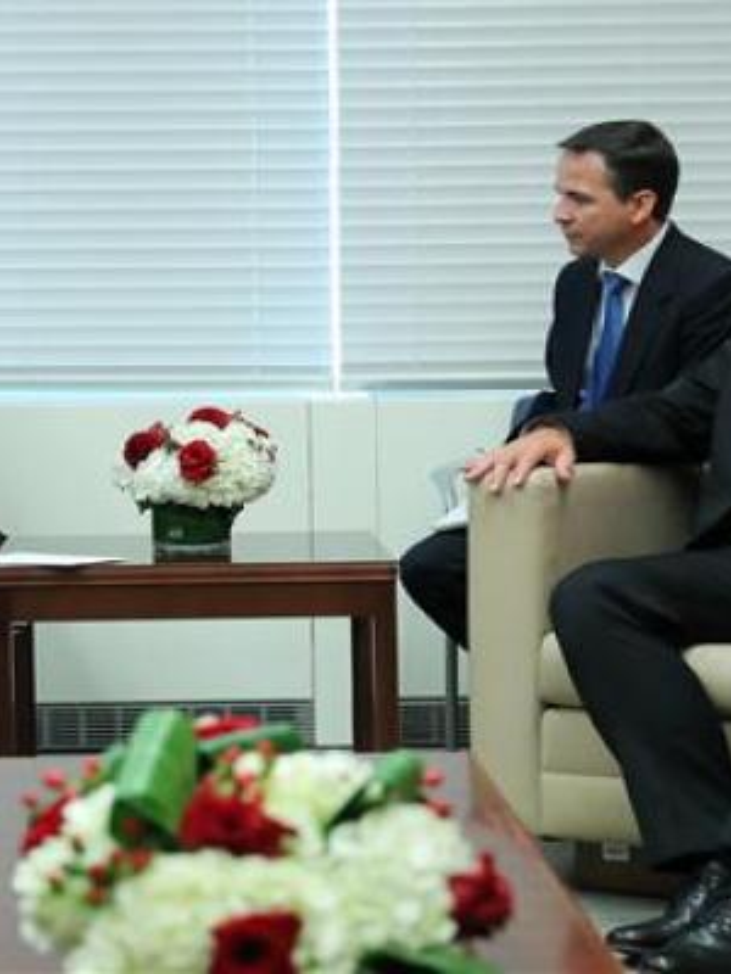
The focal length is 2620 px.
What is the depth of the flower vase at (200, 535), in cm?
490.6
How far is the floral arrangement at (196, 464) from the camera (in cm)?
485.9
